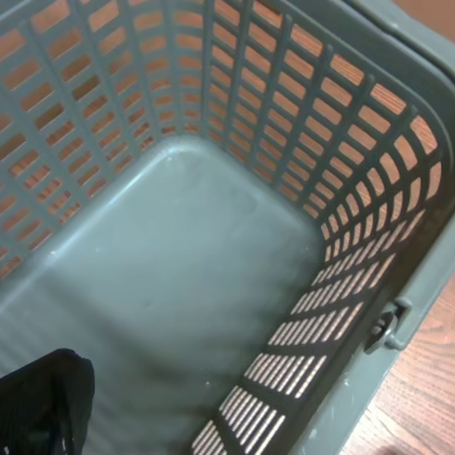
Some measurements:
Tell me whether the grey basket at pixel (192, 178) is left or right of the end effector. Reply in plain English.
Answer: Left, no doubt.
depth from camera for the grey basket at pixel (192, 178)
[centimetres] Reply in plain English.
Answer: It's about 46.4 centimeters away.
